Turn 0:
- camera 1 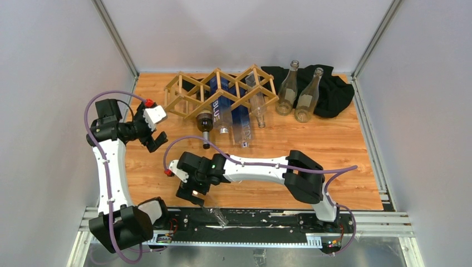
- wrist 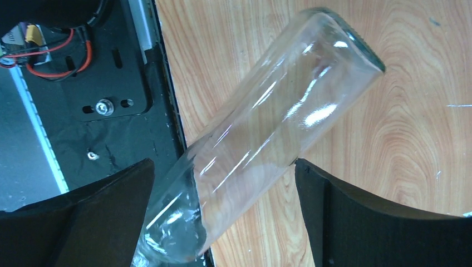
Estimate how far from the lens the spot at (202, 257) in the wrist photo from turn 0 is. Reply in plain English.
That's 24.2 cm.
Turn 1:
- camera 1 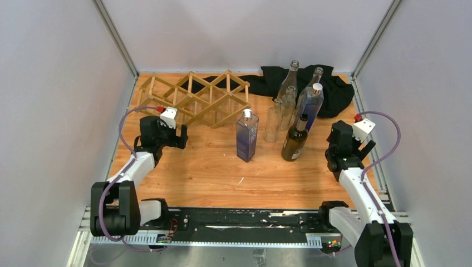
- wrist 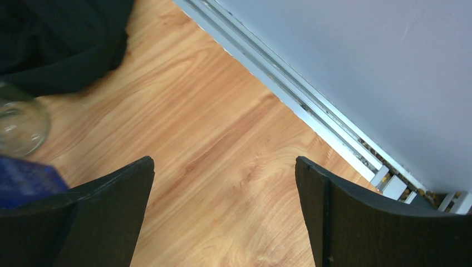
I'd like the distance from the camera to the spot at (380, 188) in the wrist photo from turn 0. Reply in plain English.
Roughly 19.7 cm.
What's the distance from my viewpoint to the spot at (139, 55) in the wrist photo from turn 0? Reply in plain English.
18.2 cm.
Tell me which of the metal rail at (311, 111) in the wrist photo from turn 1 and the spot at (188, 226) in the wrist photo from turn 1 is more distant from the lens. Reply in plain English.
The metal rail at (311, 111) in the wrist photo from turn 1, I'd say.
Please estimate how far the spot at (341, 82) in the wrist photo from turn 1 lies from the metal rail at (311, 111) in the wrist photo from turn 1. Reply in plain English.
approx 5.6 cm
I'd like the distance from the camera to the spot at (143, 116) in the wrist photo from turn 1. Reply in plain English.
About 29.7 cm.
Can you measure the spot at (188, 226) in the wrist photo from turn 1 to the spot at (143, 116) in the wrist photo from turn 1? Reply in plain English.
Roughly 14.4 cm.
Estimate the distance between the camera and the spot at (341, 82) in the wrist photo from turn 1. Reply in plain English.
Depth: 33.2 cm.
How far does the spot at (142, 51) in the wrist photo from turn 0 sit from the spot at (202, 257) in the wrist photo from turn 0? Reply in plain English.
20.2 cm
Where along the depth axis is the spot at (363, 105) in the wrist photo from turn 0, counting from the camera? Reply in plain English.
I'd say 17.9 cm.
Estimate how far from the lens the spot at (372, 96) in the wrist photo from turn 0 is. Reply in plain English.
Estimated at 17.6 cm.
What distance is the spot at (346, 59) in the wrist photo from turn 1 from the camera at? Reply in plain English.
The depth is 29.9 cm.
